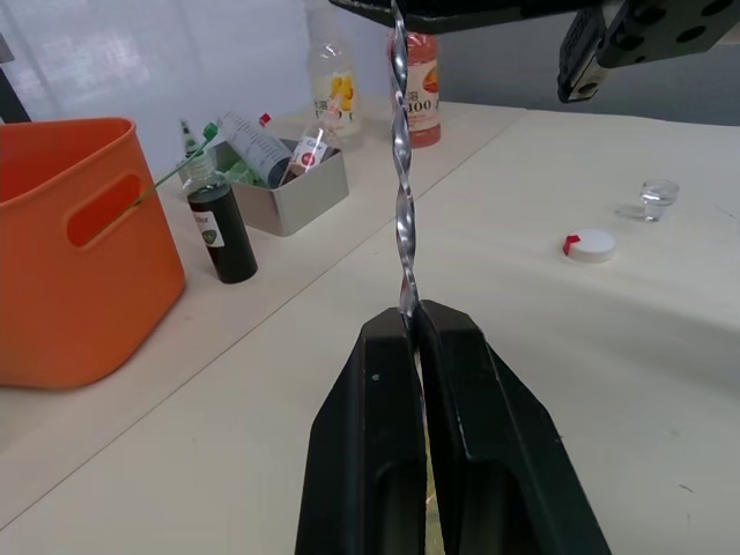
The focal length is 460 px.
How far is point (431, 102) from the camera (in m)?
0.587
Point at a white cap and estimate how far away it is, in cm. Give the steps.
Location: (590, 243)
Edges: (563, 245), (615, 245)
Size in the image = 615 - 563 = 52 px
Actual size ≈ 4.0 cm
Distance = focal length · actual size / size in the image = 460 · 4.0 / 52 = 35.4 cm
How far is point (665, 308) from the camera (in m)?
0.316
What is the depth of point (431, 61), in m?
0.575
